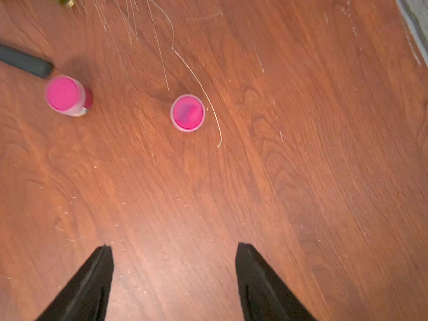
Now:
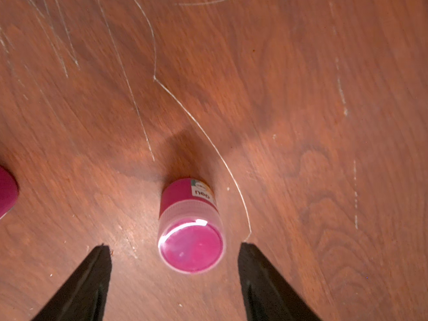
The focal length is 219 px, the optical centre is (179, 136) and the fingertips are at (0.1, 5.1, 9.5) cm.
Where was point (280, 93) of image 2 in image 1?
[231, 59]
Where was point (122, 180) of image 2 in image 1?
[150, 100]
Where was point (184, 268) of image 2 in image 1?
[184, 126]
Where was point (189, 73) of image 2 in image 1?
[188, 47]
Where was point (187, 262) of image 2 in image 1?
[186, 120]
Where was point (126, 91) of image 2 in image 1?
[158, 53]
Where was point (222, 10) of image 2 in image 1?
[203, 22]
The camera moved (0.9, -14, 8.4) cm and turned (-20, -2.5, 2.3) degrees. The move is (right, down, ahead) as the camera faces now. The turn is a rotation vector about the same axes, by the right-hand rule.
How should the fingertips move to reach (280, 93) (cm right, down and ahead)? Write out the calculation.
Match in image 1: (231, 59)
Lens distortion: small
Without the rotation = (231, 59) rotated by (20, 2.5, -2.3) degrees = (249, -49)
Shift in y = -49 - 93 = -142 px
Pixels from centre = -49 - 136 = -185 px
Depth = (focal length * move down - pixels from centre * move ahead) / shift = (219 * (-14) - (-185) * 8.4) / (-142) = (-3066 - (-1554)) / (-142) = -1512 / (-142) = 10.6 cm
Right of the camera = (x - centre x) * depth / focal length = (280 - 179) * 10.6 / 219 = 4.9 cm
Down from the camera = (y - centre y) * depth / focal length = (93 - 136) * 10.6 / 219 = -2.1 cm
Offset = (right, down, depth) - fingertips = (4.9, -2.1, 10.6) - (0.1, 5.1, 9.5) = (4.8, -7.2, 1.1) cm
Is that point where the fingertips would close? no
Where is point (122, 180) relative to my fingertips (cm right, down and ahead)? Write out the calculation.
Match in image 1: (150, 100)
Lens distortion: small
Without the rotation = (150, 100) rotated by (20, 2.5, -2.3) degrees = (153, 15)
Shift in y = 15 - 180 = -165 px
Pixels from centre = 15 - 136 = -121 px
Depth = (focal length * move down - pixels from centre * move ahead) / shift = (219 * (-14) - (-121) * 8.4) / (-165) = (-3066 - (-1016.4)) / (-165) = -2049.6 / (-165) = 12.4 cm
Right of the camera ≈ -3.3 cm
Down from the camera ≈ 2.3 cm
Offset = (right, down, depth) - fingertips = (-3.3, 2.3, 12.4) - (0.1, 5.1, 9.5) = (-3.4, -2.8, 2.9) cm
Is that point where the fingertips would close? no
